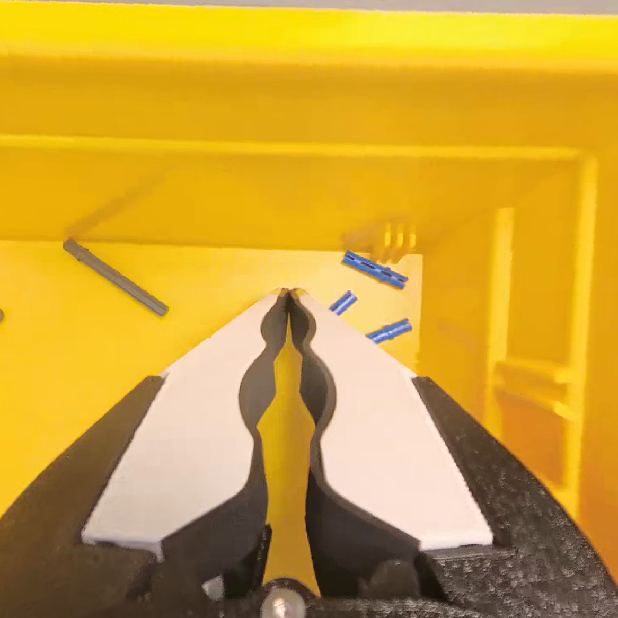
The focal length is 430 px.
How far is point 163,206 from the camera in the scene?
0.115 meters

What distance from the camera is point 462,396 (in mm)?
122

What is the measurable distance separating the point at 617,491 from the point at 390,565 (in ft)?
0.134

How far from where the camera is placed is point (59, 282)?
5.95 inches

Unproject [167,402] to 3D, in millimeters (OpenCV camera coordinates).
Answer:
(-30, 20, 85)

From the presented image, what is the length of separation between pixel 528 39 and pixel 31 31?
64 mm

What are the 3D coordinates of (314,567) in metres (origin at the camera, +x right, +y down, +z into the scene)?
(0.001, 0.095, 0.149)

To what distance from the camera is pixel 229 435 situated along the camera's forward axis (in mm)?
78

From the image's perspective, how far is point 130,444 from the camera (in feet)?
0.247

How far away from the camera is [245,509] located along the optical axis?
6.7cm

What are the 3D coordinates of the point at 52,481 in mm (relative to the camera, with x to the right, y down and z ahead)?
(-44, 29, 67)

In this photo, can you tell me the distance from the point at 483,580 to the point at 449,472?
0.018 m

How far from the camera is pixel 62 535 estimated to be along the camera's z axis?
0.060 metres

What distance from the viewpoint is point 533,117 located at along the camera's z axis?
0.235ft

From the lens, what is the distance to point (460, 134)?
0.256ft
